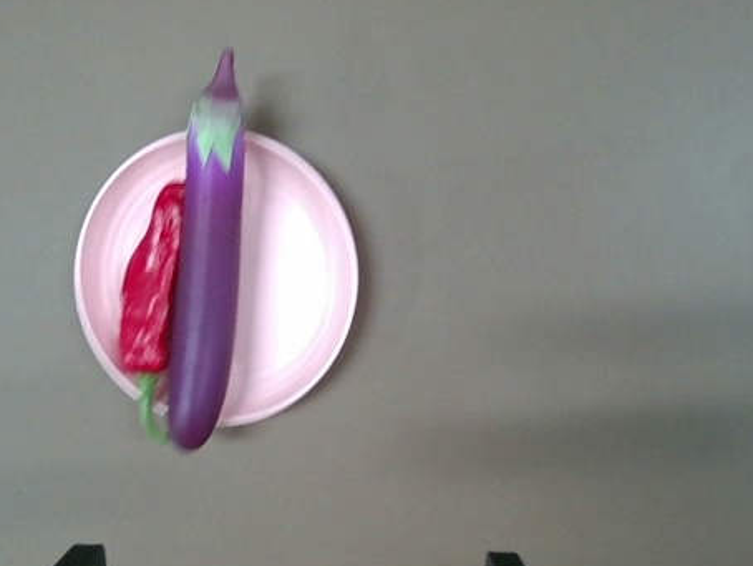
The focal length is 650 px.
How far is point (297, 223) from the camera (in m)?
0.441
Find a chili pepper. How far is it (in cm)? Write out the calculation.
Location: (150, 284)
Edge pixels: (140, 407), (156, 198)
Size in the image = sqrt((156 - 140)^2 + (407 - 198)^2) = 210 px
Actual size ≈ 14.2 cm
Depth = focal length * actual size / size in the image = 650 * 14.2 / 210 = 44.0 cm
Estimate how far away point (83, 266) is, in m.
0.449
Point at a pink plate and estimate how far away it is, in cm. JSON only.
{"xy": [301, 254], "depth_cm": 44.3}
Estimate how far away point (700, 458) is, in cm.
42.7
